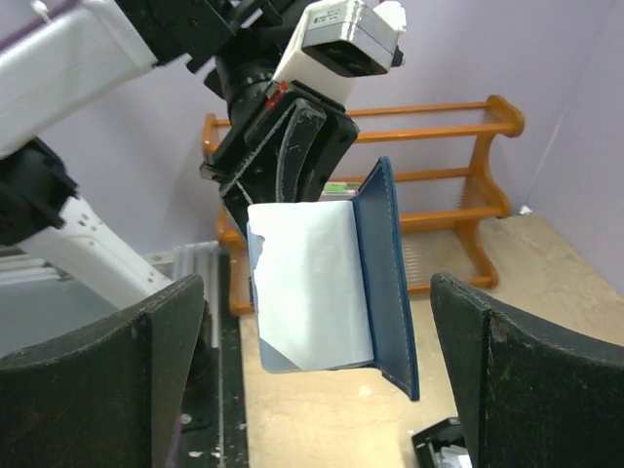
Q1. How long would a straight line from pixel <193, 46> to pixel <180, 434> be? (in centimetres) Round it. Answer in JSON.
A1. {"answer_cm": 50}

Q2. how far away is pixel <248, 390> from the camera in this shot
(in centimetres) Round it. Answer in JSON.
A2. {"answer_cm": 59}

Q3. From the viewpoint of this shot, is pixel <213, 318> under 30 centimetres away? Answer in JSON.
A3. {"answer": false}

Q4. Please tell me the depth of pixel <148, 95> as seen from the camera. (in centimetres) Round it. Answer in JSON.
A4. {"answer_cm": 60}

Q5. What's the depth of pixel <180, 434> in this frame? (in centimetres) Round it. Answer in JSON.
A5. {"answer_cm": 53}

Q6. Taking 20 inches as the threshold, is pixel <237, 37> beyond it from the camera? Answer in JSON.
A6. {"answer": false}

